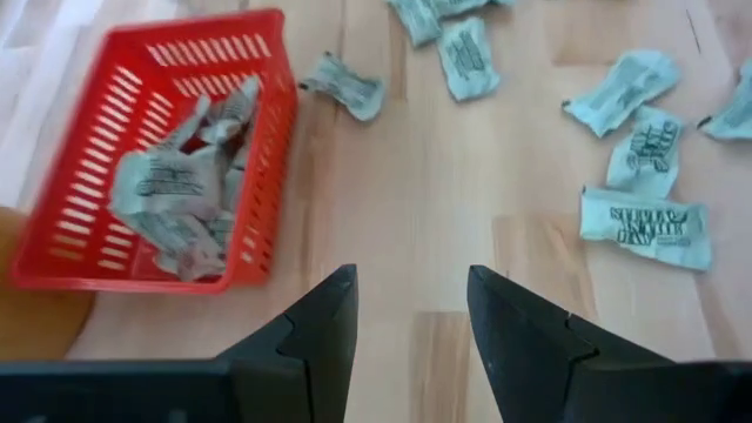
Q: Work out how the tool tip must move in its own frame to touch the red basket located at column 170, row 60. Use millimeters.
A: Move 138 millimeters left, 65 millimeters up and 152 millimeters forward.
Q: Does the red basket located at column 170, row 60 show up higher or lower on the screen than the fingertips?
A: In the picture, the red basket located at column 170, row 60 appears higher than the fingertips.
